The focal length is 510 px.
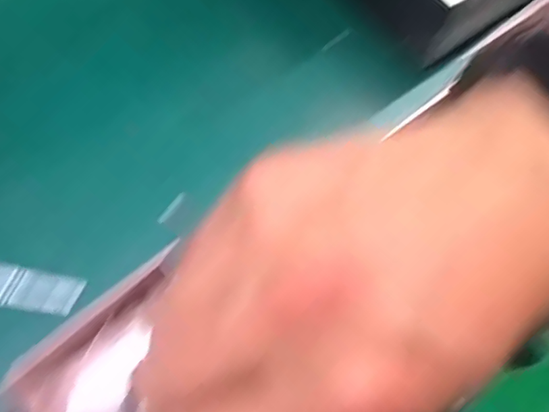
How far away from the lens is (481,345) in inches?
4.99

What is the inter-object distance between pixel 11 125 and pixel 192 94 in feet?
0.47

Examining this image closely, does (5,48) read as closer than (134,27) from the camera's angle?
Yes

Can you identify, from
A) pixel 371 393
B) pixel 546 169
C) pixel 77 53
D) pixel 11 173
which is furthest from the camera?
pixel 77 53

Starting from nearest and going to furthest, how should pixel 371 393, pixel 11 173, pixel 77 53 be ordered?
pixel 371 393 < pixel 11 173 < pixel 77 53

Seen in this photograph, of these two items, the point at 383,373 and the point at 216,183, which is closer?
the point at 383,373

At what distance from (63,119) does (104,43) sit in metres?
0.07

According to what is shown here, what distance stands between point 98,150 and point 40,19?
11.3 centimetres

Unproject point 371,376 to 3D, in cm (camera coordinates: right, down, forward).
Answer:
(2.1, 3.7, 11.8)

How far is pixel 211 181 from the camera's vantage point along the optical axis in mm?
419

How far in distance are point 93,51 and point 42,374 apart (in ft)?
0.85

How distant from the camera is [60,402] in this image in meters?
0.24

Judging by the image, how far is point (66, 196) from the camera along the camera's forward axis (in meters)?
0.37

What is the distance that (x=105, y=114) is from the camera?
396 millimetres

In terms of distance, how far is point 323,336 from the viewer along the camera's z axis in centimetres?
11.9

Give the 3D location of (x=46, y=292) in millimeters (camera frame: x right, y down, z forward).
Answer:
(-135, 51, 292)

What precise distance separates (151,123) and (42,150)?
0.09 meters

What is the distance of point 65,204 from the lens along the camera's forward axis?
36.8 cm

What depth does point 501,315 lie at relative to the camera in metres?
0.13

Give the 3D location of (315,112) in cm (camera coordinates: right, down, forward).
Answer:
(3.2, -7.7, 41.5)

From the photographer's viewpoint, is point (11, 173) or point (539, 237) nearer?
point (539, 237)

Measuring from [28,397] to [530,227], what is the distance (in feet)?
0.72

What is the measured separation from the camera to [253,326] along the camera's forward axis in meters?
0.12
